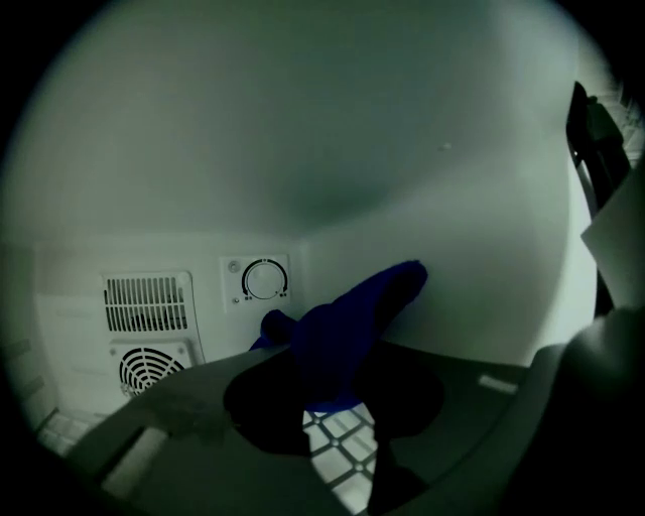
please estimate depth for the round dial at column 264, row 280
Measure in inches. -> 5.6 inches.
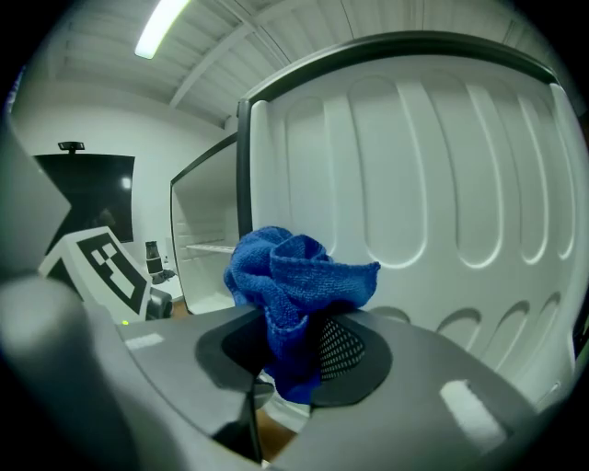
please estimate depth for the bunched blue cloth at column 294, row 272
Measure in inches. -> 3.1 inches.
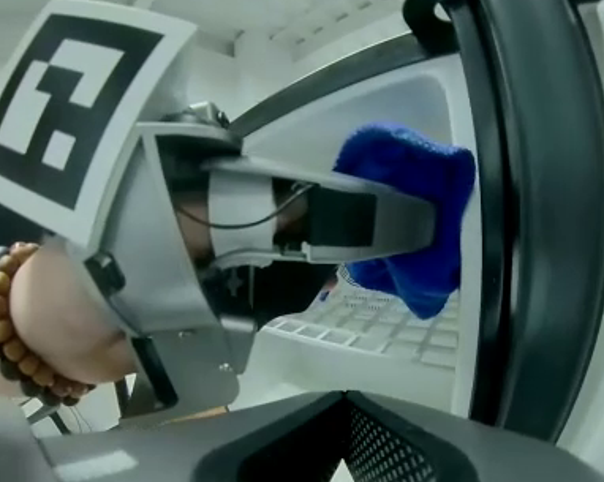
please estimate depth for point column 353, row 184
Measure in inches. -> 3.9 inches.
